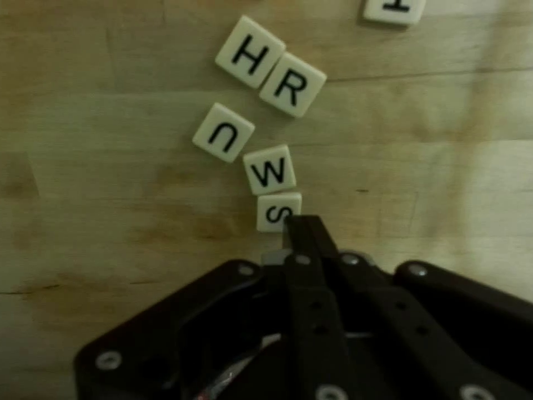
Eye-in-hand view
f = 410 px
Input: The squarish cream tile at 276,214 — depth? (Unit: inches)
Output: 7.0 inches.
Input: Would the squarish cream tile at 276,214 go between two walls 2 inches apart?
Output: Yep.
